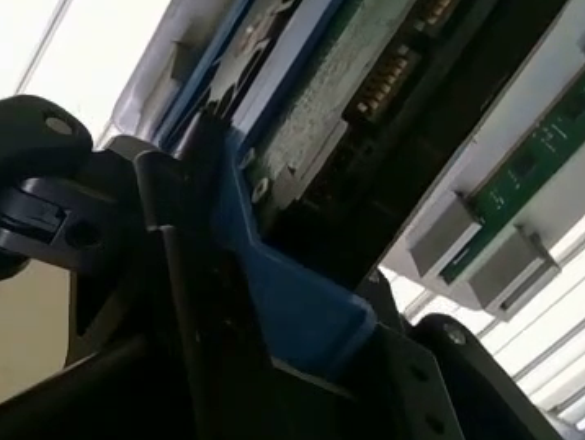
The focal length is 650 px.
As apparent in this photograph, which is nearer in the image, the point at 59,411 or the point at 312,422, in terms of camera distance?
the point at 59,411

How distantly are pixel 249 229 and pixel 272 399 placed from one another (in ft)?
0.139

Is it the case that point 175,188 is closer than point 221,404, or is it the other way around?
point 221,404

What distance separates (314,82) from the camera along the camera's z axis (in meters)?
0.130

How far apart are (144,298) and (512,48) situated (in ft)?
0.238

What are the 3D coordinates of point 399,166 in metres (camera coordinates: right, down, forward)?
(0.018, -0.010, 0.116)

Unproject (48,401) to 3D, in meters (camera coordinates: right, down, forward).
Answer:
(-0.028, 0.021, 0.071)

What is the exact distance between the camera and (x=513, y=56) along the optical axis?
0.111m

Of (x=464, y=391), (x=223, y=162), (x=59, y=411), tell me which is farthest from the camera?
(x=223, y=162)

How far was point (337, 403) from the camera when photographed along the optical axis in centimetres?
10.1

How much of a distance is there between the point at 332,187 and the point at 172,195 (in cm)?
2.8

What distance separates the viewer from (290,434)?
2.93 inches

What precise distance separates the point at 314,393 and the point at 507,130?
0.205 m

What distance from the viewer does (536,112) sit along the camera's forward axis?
0.895ft

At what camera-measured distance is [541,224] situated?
306mm

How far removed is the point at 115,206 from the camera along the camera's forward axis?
0.106m

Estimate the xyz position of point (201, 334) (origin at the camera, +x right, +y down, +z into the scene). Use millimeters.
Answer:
(-11, 14, 81)

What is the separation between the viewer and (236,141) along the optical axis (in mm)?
141

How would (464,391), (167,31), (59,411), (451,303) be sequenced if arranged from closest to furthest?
1. (59,411)
2. (464,391)
3. (167,31)
4. (451,303)

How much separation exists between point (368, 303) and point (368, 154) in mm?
26

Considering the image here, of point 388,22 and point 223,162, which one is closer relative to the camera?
point 388,22

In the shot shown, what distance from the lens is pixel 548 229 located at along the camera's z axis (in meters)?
0.308
